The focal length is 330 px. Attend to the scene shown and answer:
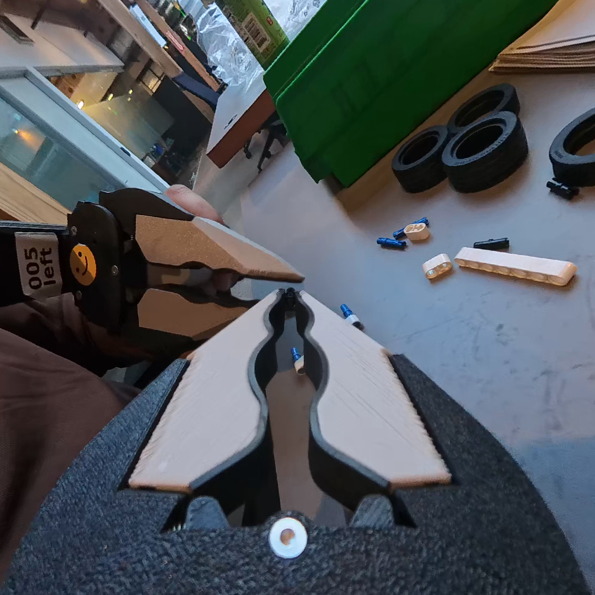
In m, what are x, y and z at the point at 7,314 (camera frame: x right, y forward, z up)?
(-0.294, 0.327, -0.020)

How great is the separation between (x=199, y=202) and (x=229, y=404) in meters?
0.178

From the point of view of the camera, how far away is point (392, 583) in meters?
0.043

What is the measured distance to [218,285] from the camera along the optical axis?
210mm

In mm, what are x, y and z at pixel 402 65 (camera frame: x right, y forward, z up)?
(82, 280, 180)

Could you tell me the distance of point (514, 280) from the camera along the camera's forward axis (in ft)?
0.537

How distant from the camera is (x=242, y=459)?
6.4cm

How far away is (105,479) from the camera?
6.0 cm

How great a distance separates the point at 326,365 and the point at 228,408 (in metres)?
0.030

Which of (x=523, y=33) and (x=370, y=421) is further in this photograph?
(x=523, y=33)

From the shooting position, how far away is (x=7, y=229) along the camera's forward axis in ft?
0.568

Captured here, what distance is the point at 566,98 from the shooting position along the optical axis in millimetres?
214

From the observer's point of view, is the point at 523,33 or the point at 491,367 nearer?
the point at 491,367

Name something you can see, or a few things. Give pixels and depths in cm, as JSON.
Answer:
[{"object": "small black pin", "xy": [288, 296], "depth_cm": 14.0}]

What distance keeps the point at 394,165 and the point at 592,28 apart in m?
0.123

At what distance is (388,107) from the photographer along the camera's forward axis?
29.8cm

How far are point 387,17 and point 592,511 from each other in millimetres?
312

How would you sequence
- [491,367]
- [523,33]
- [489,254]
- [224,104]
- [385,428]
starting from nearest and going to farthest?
[385,428] < [491,367] < [489,254] < [523,33] < [224,104]
